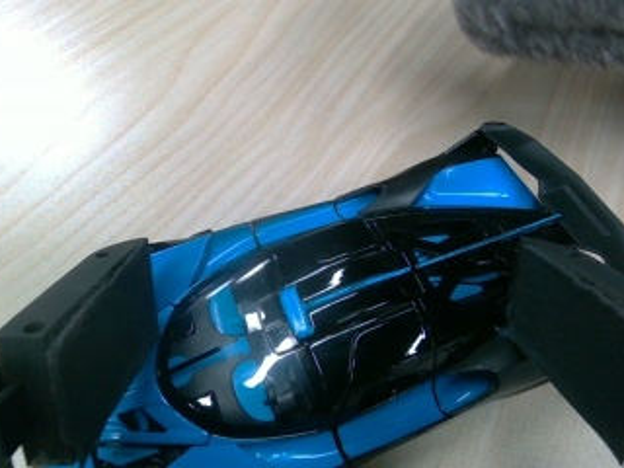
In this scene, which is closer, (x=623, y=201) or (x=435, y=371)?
(x=435, y=371)

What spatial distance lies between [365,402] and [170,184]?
0.098 meters

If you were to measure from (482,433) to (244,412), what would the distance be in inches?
2.63

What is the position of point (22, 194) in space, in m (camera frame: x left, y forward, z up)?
(0.098, 0.137, 0.014)

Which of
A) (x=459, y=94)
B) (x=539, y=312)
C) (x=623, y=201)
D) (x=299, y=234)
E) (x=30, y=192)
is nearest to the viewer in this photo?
(x=539, y=312)

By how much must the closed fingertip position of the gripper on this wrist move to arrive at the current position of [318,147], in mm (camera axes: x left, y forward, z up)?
(1, 48, 41)

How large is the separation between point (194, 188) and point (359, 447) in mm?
98

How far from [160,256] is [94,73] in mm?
113

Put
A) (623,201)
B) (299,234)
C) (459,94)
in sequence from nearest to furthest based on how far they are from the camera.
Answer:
(299,234) < (623,201) < (459,94)

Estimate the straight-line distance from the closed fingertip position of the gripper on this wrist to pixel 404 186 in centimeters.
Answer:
3.1

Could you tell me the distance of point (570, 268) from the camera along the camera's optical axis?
74mm

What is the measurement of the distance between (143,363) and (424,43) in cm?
18.9

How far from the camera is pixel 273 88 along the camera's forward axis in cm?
17.6

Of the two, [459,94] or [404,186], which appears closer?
[404,186]

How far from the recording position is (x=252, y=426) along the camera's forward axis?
0.087 meters

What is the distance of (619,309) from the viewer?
63mm

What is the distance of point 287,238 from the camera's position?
0.109 metres

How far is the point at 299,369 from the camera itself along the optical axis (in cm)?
8.8

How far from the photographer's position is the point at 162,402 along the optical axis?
0.275ft

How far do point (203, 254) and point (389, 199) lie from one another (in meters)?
0.052

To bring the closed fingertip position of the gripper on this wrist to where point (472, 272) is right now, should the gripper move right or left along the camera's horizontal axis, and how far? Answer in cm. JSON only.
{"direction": "right", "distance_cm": 3.5}

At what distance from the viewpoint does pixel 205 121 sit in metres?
0.162

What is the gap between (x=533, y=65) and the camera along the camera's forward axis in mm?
202

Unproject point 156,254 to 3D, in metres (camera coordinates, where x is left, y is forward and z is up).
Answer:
(0.038, 0.101, -0.005)

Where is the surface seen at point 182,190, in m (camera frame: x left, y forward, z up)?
(0.045, 0.145, 0.015)

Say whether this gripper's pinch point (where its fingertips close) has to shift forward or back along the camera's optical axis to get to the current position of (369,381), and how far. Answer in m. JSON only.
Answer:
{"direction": "back", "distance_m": 0.025}
